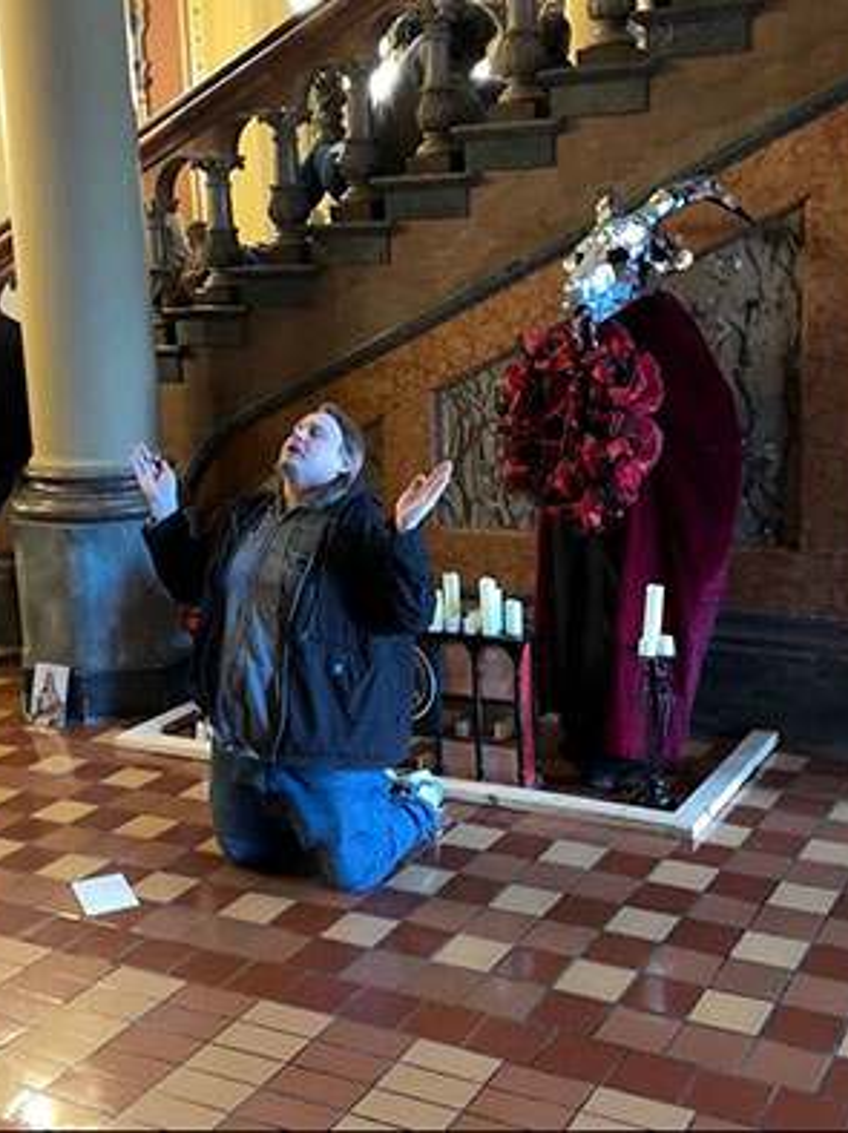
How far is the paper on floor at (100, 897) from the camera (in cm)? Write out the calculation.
Edge pixels: (75, 900), (133, 888)
Physical size ≈ 14.7 cm
Size in pixels = √((133 - 75)² + (900 - 888)²) = 59 px
Focal length ≈ 1470 px
Depth = focal length × physical size / size in pixels = 1470 × 14.7 / 59 = 366.3 cm
